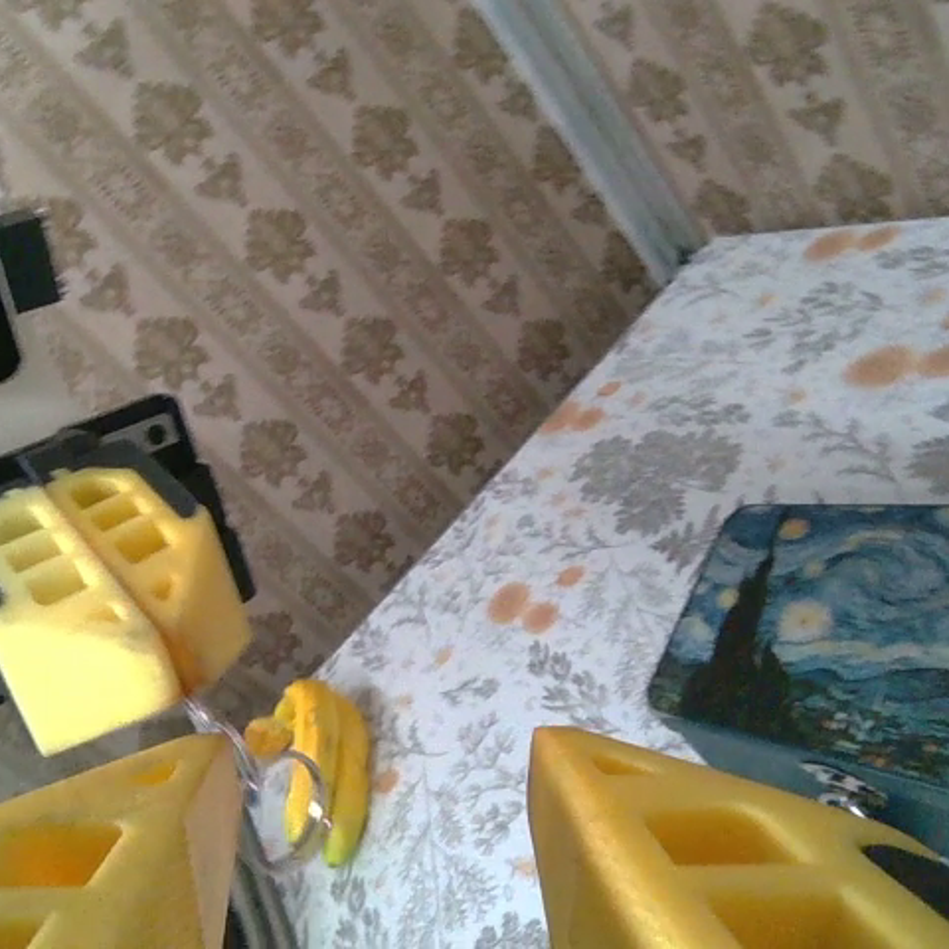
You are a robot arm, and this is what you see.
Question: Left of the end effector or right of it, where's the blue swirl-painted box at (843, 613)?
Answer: Right

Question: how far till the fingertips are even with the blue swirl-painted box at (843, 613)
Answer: About 20.4cm

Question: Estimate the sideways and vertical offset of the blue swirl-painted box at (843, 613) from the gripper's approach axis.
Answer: 20.5cm to the right; 12.4cm down

